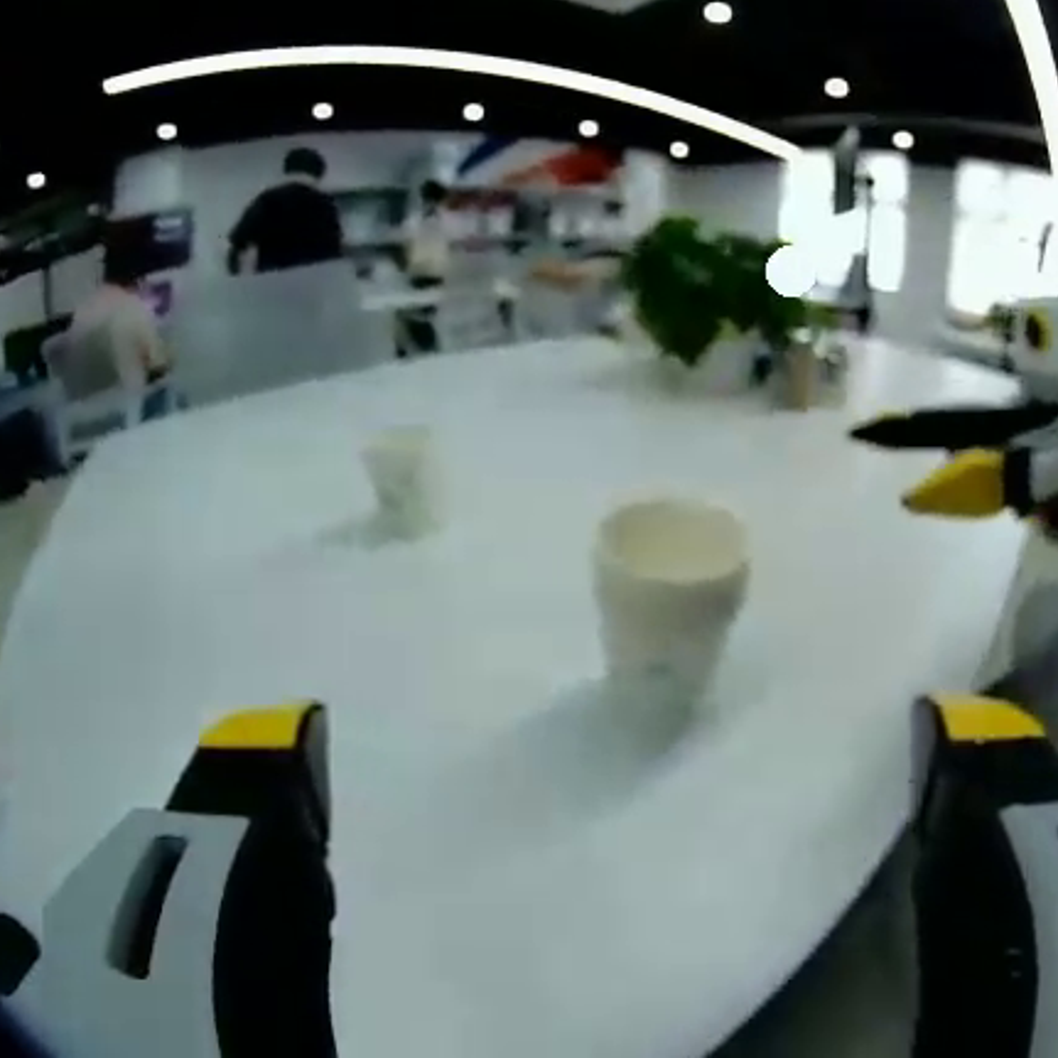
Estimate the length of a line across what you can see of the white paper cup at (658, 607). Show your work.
Real span ~ 6.2 cm
Edges: (600, 607), (740, 607)
Span in pixels = 740 - 600 = 140 px
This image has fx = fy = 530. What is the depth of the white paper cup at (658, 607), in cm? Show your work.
Distance from the camera = focal length * real span / span in pixels = 530 * 6.2 / 140 = 23.5 cm
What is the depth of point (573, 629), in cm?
33.4
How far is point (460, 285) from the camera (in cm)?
274.6
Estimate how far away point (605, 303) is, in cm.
162.8
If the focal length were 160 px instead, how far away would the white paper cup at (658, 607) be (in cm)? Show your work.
Distance from the camera = focal length * real span / span in pixels = 160 * 6.2 / 140 = 7.1 cm
